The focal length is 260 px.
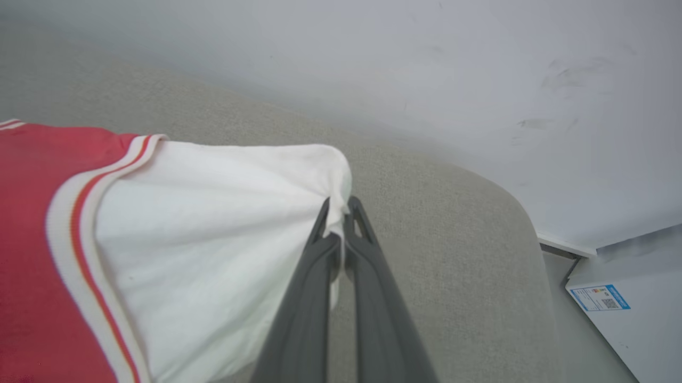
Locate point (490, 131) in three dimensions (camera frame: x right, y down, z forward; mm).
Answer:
(266, -101, 455)

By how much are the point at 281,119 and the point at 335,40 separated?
158mm

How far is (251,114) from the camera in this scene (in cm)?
30.5

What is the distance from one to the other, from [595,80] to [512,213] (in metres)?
0.223

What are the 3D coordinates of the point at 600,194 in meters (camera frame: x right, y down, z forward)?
(0.555, 0.012, 0.531)

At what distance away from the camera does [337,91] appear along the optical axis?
44.5cm

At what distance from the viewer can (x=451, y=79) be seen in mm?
392

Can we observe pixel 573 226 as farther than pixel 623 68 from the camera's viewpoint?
Yes

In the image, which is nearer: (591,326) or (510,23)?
(510,23)

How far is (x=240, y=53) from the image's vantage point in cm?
41.8

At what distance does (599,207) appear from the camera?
1.856 ft

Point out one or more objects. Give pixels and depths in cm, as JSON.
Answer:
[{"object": "blue label", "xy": [599, 298], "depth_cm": 63.7}, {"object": "pale wall", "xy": [479, 80], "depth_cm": 38.4}]

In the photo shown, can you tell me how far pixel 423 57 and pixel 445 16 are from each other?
59mm

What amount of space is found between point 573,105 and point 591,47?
0.094 metres

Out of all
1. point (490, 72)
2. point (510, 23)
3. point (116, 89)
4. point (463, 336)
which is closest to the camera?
point (463, 336)

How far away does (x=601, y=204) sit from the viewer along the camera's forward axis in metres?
0.555

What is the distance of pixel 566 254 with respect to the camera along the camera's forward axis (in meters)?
0.777

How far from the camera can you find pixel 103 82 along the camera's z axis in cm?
27.3
